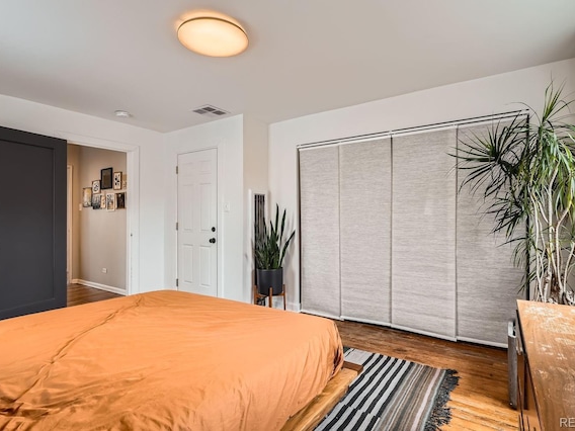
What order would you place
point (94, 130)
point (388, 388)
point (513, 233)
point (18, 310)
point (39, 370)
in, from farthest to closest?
point (94, 130) > point (18, 310) > point (513, 233) > point (388, 388) > point (39, 370)

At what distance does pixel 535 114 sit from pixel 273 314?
2.65 metres

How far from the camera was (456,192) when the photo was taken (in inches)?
113

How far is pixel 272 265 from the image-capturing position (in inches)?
147

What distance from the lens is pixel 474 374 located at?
2.30 metres

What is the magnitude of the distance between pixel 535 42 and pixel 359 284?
2.57 metres

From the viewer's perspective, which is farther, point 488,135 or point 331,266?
point 331,266

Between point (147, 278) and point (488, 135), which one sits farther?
point (147, 278)

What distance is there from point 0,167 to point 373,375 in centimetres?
380

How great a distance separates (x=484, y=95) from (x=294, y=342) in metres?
2.71

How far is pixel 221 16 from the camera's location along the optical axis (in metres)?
1.95

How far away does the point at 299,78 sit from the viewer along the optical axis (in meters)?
2.81

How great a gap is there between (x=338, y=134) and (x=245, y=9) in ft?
6.43

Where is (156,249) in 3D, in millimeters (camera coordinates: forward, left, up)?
(4675, 1895, -493)

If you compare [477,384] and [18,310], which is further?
[18,310]

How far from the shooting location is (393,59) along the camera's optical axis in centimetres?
244

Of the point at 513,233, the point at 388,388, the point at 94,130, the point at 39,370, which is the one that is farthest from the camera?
the point at 94,130

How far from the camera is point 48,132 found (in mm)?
3631

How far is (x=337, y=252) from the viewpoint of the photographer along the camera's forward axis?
3629mm

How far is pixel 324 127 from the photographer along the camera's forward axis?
147 inches

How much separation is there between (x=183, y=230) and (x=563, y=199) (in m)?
4.15

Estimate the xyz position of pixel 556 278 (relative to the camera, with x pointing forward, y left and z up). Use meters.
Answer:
(2.05, -1.81, -0.43)

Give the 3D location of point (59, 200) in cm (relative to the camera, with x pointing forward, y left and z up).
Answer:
(354, 247, 16)
